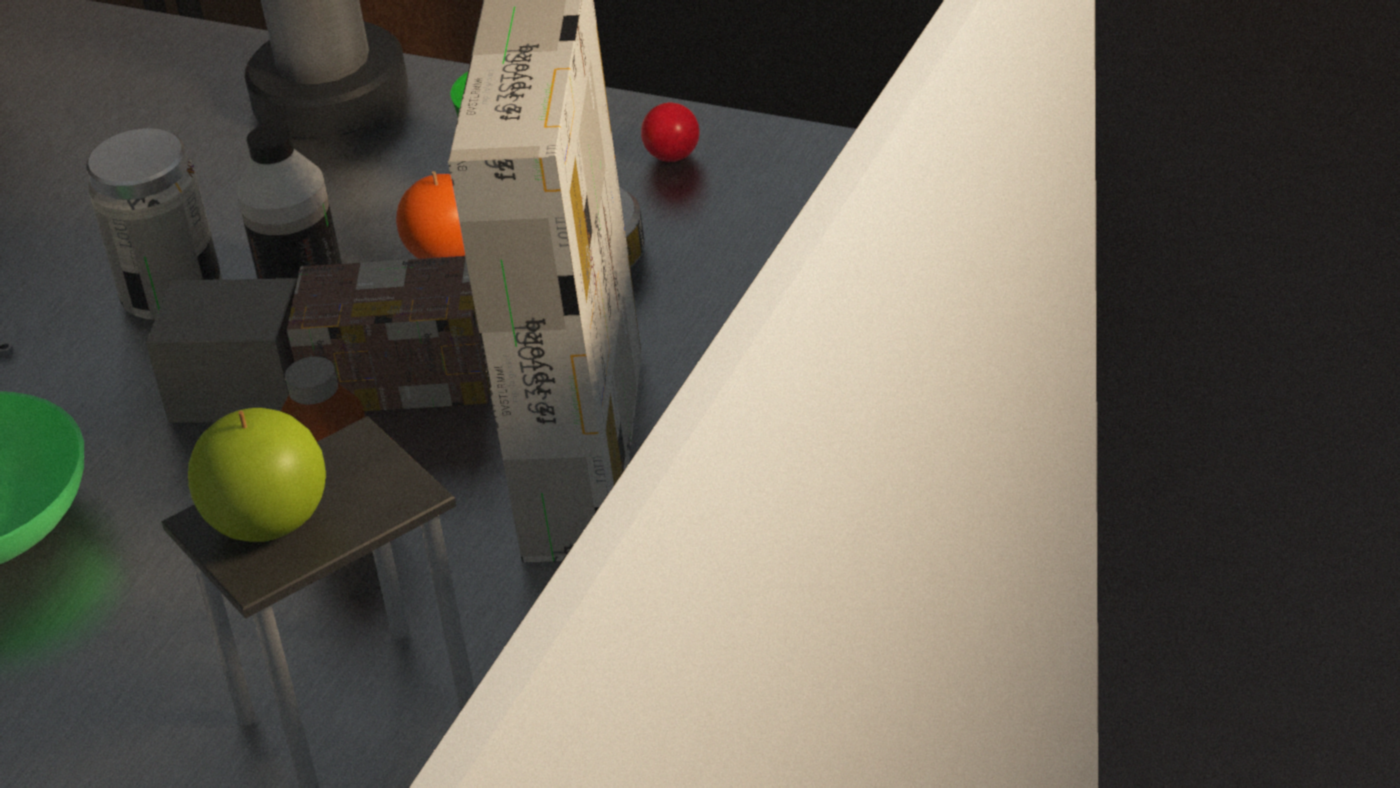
Looking at this photo, what's the depth of pixel 491,110? No need to be exact.

~1.5 meters

how far away is the ball at 670,132 from the camera in this shot
No need to be exact.

~2.0 meters

Going by depth from the camera, is the box at 547,264 the nearer one relative to the bottle at 284,207? Yes or no?

yes

Please determine how far apart the box at 547,264 and the ball at 670,132 are. No need to be exact.

~0.5 meters

